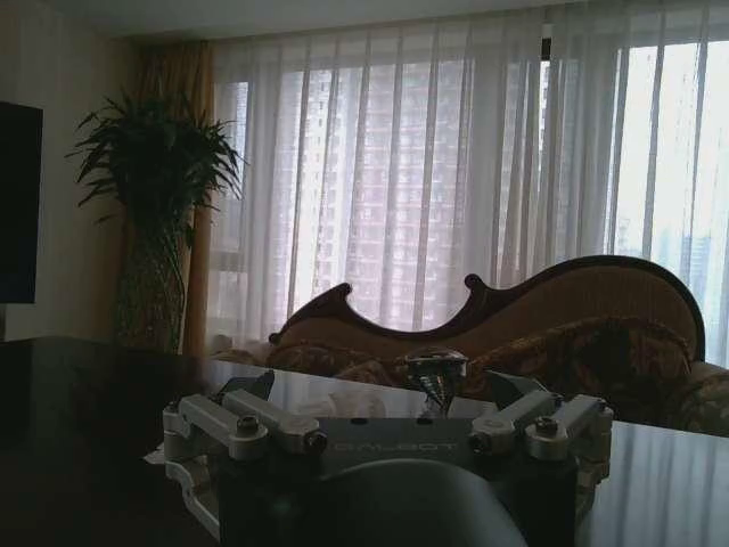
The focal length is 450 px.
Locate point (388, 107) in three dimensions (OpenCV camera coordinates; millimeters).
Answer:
(160, -943, 2483)

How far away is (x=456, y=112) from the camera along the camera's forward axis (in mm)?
2373

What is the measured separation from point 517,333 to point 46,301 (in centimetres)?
242.9

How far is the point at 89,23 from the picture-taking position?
247.5cm

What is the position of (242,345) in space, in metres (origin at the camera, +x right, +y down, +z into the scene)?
(-0.718, 0.421, 2.711)

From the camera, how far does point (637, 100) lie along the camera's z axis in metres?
2.138

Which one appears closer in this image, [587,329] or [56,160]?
[587,329]

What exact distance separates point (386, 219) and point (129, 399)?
2046 millimetres

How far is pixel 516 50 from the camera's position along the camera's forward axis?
7.512ft

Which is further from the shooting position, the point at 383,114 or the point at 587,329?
the point at 383,114

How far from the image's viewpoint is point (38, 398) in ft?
1.689

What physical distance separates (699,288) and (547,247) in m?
0.686

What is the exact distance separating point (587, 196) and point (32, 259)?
270.3cm

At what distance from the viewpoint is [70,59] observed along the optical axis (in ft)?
7.914

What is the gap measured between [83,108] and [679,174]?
10.261 feet

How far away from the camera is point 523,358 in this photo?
1483 millimetres

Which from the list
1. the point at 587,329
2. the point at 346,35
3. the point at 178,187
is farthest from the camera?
the point at 346,35

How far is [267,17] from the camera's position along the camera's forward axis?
7.776ft

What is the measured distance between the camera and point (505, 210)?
230.2cm

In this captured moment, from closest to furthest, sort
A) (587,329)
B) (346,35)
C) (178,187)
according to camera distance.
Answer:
(587,329), (178,187), (346,35)

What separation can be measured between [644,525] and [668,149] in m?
2.308

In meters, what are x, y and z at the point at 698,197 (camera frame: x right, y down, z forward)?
(1.571, -0.367, 2.055)

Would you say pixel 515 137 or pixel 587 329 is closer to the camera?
pixel 587 329
